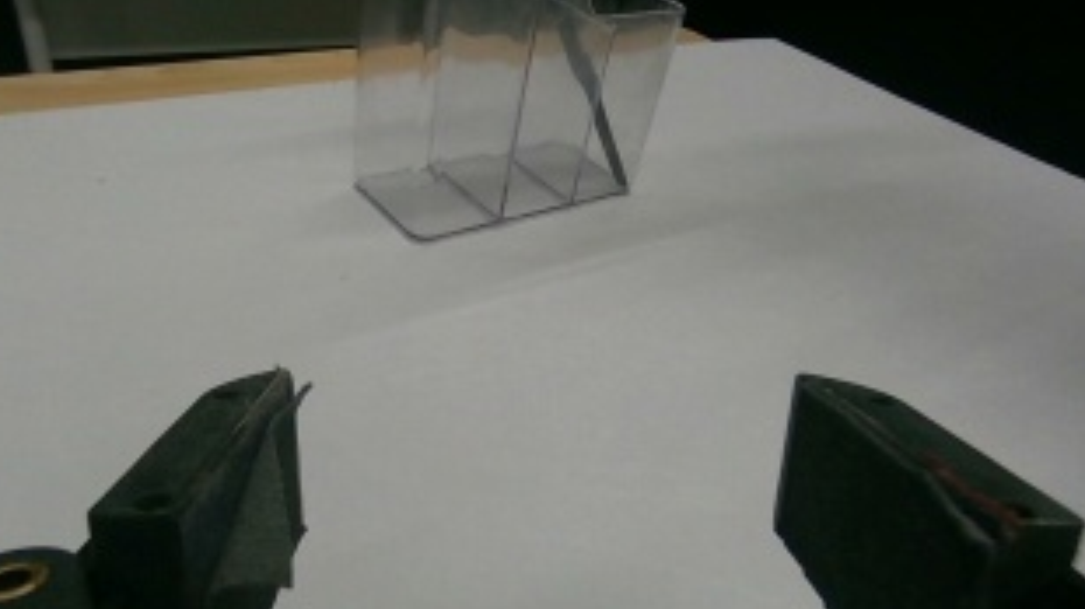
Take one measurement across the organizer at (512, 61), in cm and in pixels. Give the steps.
Actual size ≈ 13.3 cm
Opposite edges: (358, 105), (656, 105)
Size in pixels = 656 - 358 = 298 px
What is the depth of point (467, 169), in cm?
30.6
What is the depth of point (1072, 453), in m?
0.279
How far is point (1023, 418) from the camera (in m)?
0.292
